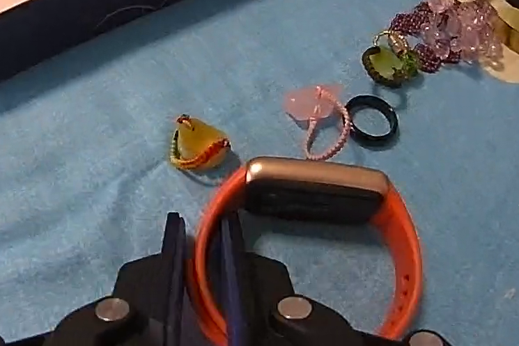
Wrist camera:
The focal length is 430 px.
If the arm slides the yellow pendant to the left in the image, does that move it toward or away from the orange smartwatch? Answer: Away from.
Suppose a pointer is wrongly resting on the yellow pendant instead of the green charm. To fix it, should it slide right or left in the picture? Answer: Right.
